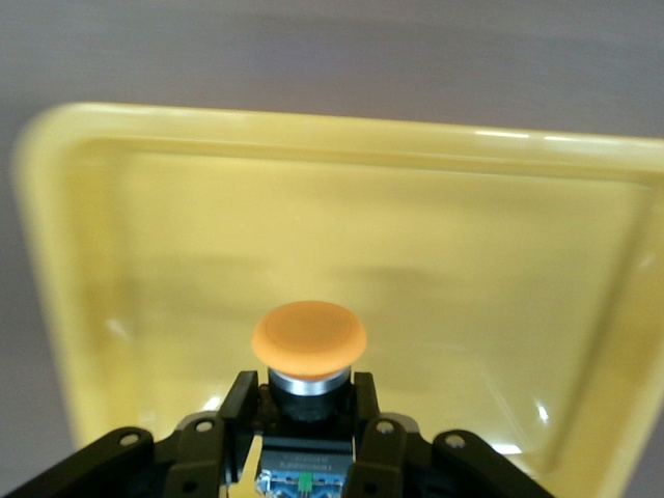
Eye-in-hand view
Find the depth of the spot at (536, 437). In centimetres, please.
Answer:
27.2 centimetres.
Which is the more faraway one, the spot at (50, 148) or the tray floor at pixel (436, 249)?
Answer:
The tray floor at pixel (436, 249).
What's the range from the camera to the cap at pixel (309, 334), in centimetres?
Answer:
14.2 centimetres.
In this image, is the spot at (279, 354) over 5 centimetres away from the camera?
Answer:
Yes.
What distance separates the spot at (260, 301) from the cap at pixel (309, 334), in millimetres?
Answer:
92 millimetres.
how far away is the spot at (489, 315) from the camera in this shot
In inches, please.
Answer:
9.3 inches.
